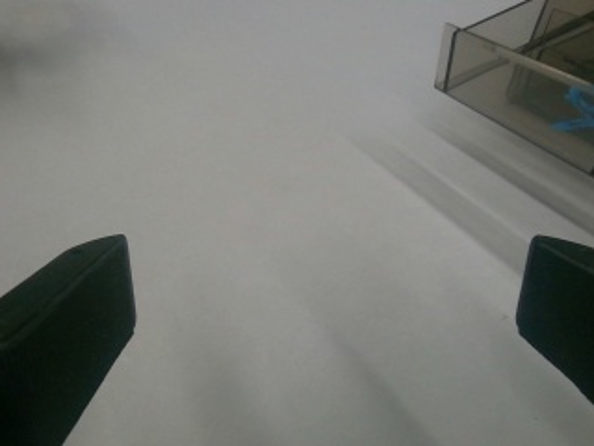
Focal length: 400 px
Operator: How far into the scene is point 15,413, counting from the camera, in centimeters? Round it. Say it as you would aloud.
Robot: five centimetres
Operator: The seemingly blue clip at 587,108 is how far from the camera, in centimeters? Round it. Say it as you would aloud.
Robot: fourteen centimetres
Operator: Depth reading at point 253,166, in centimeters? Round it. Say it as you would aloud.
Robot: twenty-one centimetres
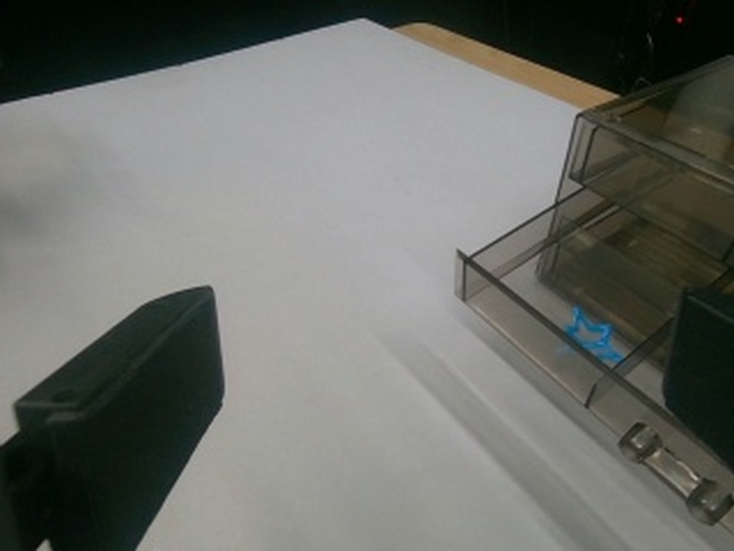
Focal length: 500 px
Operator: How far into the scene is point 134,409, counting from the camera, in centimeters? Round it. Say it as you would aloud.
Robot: six centimetres
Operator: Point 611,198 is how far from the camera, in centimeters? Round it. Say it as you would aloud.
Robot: twenty-two centimetres
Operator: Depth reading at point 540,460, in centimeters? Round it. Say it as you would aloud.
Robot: twenty-one centimetres
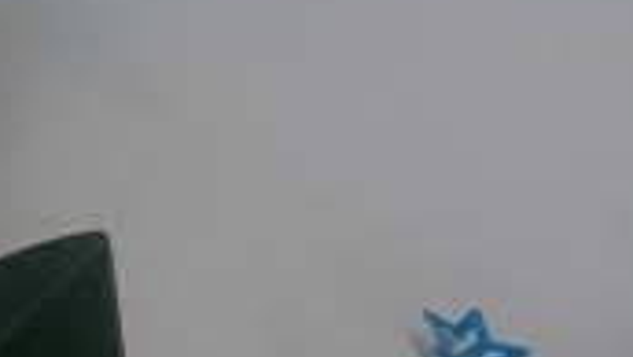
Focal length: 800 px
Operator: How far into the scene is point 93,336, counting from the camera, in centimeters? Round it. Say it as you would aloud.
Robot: eight centimetres
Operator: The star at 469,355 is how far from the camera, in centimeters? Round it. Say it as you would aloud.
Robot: twenty-one centimetres
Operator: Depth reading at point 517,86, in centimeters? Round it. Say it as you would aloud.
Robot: thirty centimetres
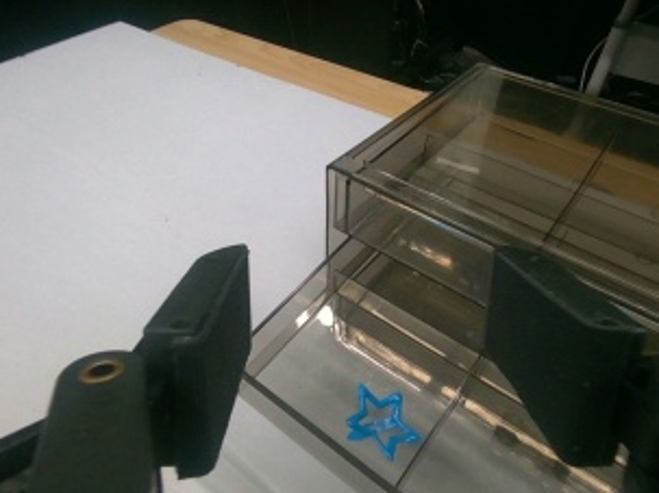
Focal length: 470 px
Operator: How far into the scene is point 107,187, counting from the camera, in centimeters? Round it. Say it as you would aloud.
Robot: thirty-four centimetres
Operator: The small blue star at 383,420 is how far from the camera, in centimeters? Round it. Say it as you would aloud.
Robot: twenty-two centimetres
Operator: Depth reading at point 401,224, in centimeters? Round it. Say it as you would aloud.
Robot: eighteen centimetres
